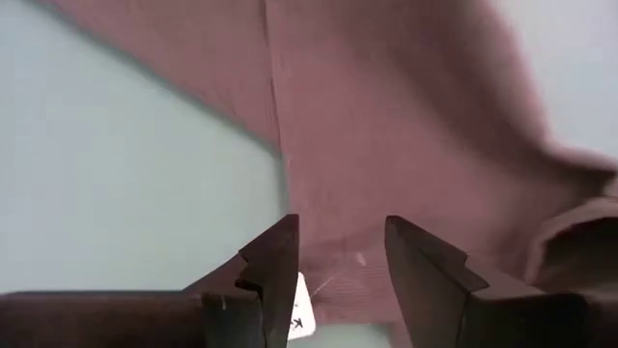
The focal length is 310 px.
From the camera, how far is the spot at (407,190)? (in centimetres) Approx. 20.9 cm
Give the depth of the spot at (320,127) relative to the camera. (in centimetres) Approx. 21.2 cm
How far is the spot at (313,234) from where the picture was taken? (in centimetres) Approx. 19.1 cm
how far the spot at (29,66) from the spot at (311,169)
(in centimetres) Approx. 20.3 cm
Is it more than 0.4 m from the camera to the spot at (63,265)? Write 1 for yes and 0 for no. 0
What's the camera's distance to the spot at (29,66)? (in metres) Approx. 0.209 m
